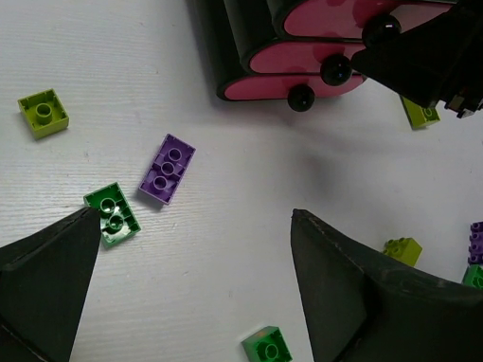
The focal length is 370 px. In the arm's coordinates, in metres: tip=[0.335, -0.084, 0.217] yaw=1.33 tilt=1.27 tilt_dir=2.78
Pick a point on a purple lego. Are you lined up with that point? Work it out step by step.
Purple lego: pixel (164, 175)
Spot straight below the gripper: (114, 270)
Error right in the image ≈ 0.035 m
Error up in the image ≈ 0.086 m
Image right, in the arm's axes = (cos(yaw), sin(yaw)) = (cos(1.33), sin(1.33)) = (0.238, 0.971)
Image up, in the arm's axes = (-sin(yaw), cos(yaw)) = (-0.971, 0.238)
Move = error right × image right + error up × image up = 0.035 × (0.238, 0.971) + 0.086 × (-0.971, 0.238) = (-0.075, 0.054) m
Goal = tip + move = (0.335, -0.084) + (-0.075, 0.054) = (0.260, -0.030) m
Distance to move = √((-0.075)² + 0.054²) = 0.092 m
Lined up (within 0.02 m)? 0.092 ≥ 0.02, so no
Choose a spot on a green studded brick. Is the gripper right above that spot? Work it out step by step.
Green studded brick: pixel (404, 249)
Spot straight below the gripper: (114, 270)
Error right in the image ≈ 0.311 m
Error up in the image ≈ 0.033 m
Image right, in the arm's axes = (cos(yaw), sin(yaw)) = (cos(1.33), sin(1.33)) = (0.238, 0.971)
Image up, in the arm's axes = (-sin(yaw), cos(yaw)) = (-0.971, 0.238)
Move = error right × image right + error up × image up = 0.311 × (0.238, 0.971) + 0.033 × (-0.971, 0.238) = (0.042, 0.310) m
Goal = tip + move = (0.335, -0.084) + (0.042, 0.310) = (0.377, 0.226) m
Distance to move = √(0.042² + 0.310²) = 0.313 m
Lined up (within 0.02 m)? 0.313 ≥ 0.02, so no
